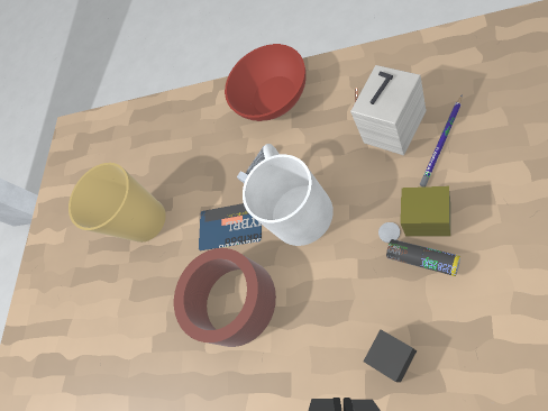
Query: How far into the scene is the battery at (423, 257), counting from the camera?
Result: approx. 42.4 cm
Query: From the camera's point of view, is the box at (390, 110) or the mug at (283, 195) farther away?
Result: the mug
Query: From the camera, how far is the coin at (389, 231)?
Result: approx. 46.7 cm
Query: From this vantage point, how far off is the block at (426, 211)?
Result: approx. 41.9 cm
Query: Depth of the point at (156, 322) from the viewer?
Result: approx. 54.3 cm
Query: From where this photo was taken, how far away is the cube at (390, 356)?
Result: approx. 39.0 cm
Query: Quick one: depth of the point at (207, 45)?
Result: approx. 170.9 cm
